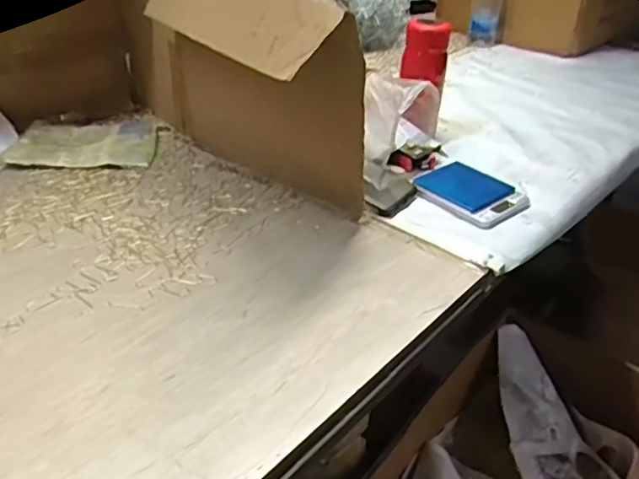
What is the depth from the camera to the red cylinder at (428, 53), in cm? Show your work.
Edge pixels: (430, 19), (421, 80)
Real span parallel to the image plane ≈ 9.5 cm
Apparent span = √((430 - 421)² + (80 - 19)²) = 62 px
Focal length ≈ 590 px
Distance from the camera = focal length · real span / apparent span = 590 · 9.5 / 62 = 90.4 cm
